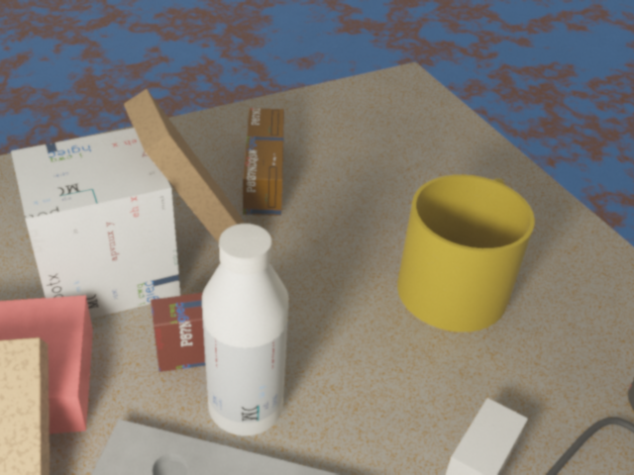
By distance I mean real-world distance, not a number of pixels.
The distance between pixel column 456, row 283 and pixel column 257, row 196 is 20 cm.
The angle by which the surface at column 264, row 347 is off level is 90°.
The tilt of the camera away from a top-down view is 48°.
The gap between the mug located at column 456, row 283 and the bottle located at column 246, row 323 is 13 cm.
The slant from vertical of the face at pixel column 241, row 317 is 24°.
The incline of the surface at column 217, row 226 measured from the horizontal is 90°.
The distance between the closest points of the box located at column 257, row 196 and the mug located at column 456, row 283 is 12 cm.
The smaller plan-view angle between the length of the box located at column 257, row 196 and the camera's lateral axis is 89°.
